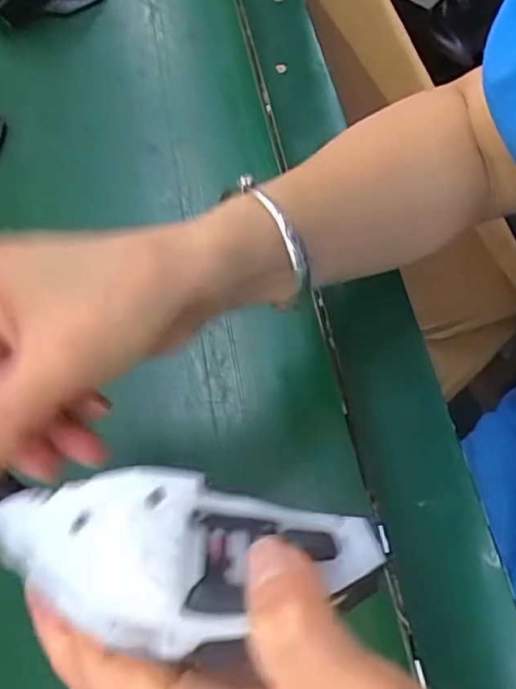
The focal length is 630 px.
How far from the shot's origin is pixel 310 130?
43.6 cm

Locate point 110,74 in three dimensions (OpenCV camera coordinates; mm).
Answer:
(-115, -212, 494)

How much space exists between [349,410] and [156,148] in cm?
24.0

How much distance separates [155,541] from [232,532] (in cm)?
2.4

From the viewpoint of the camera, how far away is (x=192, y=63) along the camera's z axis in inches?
19.13

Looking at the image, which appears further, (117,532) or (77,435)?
(77,435)

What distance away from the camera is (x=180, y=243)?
0.761 ft

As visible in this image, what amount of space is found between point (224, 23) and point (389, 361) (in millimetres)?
338

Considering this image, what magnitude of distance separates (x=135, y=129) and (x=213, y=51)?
98 mm

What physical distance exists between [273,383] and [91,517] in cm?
19.6

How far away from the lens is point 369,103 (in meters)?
0.518

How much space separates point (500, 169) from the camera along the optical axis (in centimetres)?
31.6

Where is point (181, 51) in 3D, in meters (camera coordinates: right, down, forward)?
(-0.060, -0.233, 0.497)

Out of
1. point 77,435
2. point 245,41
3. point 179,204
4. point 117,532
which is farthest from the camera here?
point 245,41

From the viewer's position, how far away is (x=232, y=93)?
1.516 ft

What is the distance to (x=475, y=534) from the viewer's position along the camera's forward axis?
1.014 ft

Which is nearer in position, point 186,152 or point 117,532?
point 117,532

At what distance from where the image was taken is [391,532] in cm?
31.6

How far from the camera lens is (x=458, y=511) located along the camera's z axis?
314 millimetres

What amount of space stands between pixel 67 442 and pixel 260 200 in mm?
122

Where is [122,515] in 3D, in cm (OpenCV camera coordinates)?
(-3.5, 4.4, 16.9)

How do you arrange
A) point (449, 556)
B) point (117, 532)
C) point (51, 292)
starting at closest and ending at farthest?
point (117, 532), point (51, 292), point (449, 556)

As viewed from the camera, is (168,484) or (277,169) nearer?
(168,484)
